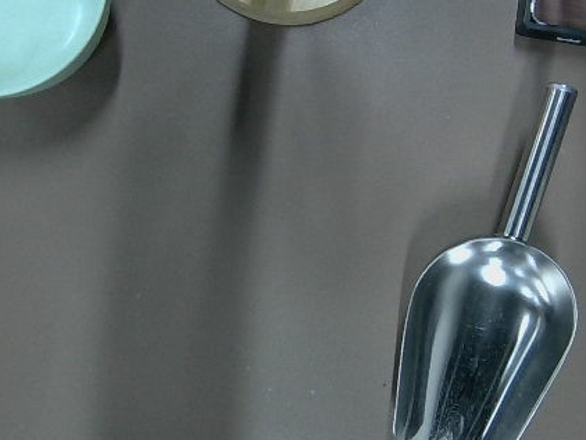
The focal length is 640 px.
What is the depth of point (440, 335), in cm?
38.4
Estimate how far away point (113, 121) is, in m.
0.415
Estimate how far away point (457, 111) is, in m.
0.422
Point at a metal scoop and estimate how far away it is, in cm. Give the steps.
Location: (489, 362)
Edge pixels: (452, 247), (576, 316)
Apparent span = sqrt((576 - 452)**2 + (316 - 247)**2) = 142 px
Actual span ~ 8.2 cm
Depth = focal length * actual span / apparent span = 640 * 8.2 / 142 = 37.0 cm
